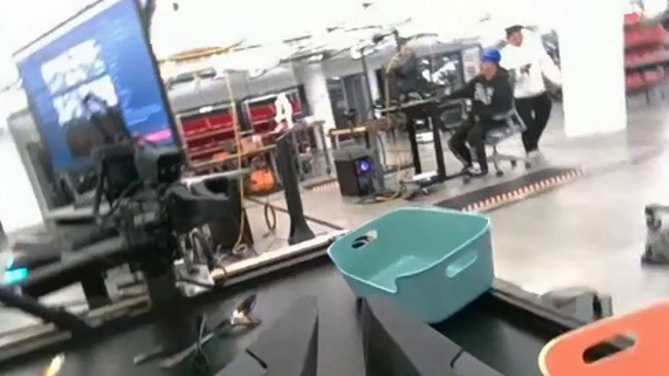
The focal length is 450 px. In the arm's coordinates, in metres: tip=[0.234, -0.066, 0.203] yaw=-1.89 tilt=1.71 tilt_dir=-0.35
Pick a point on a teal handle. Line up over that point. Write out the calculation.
Teal handle: at (465, 261)
Spot straight below the gripper: below the image
Offset right in the image ≈ 0.151 m
Offset up in the image ≈ 0.385 m
Image right, in the arm's axes = (cos(yaw), sin(yaw)) = (cos(-1.89), sin(-1.89)) = (-0.314, -0.949)
Image up, in the arm's axes = (-sin(yaw), cos(yaw)) = (0.949, -0.314)
Move = offset right × image right + offset up × image up = 0.151 × (-0.314, -0.949) + 0.385 × (0.949, -0.314) = (0.318, -0.264) m
Goal = tip + move = (0.234, -0.066) + (0.318, -0.264) = (0.552, -0.330) m
Length of the move = √(0.318² + (-0.264)²) = 0.413 m
Already lined up (within 0.02 m)? 0.413 ≥ 0.02, so no
